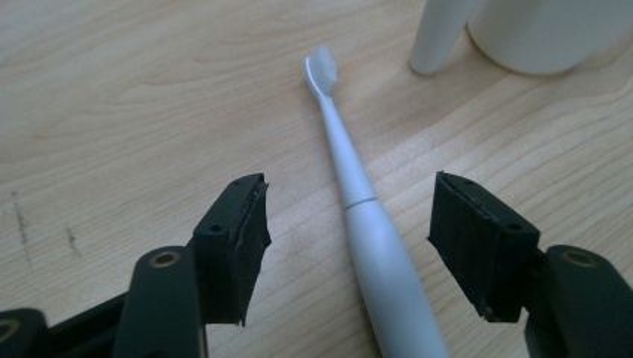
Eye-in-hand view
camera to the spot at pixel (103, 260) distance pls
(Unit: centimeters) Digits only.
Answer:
15.2
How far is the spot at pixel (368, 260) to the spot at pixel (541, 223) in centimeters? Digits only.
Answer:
8.9
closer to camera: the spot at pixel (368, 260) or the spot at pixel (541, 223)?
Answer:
spot at pixel (368, 260)
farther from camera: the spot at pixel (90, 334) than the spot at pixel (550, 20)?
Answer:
No
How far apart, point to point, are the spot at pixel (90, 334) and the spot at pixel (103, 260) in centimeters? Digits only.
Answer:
10.7
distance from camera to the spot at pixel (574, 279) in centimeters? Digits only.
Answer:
6.0
